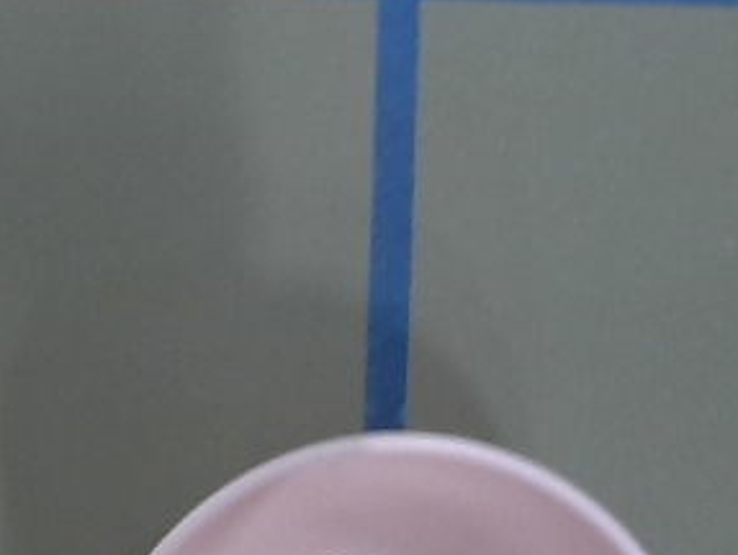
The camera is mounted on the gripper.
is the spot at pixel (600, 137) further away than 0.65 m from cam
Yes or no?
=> No
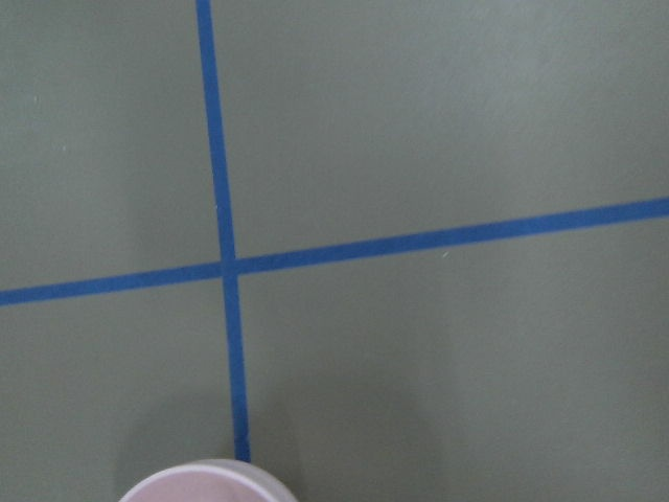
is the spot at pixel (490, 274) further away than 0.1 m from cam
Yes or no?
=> Yes
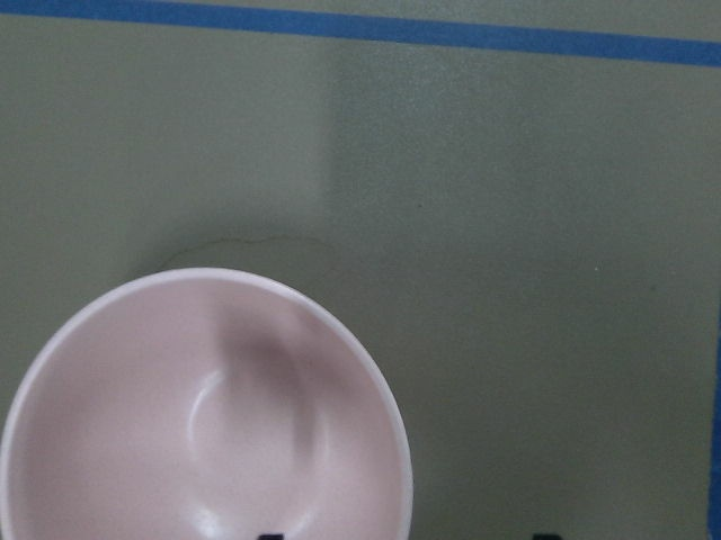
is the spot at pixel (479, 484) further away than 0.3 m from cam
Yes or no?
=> No
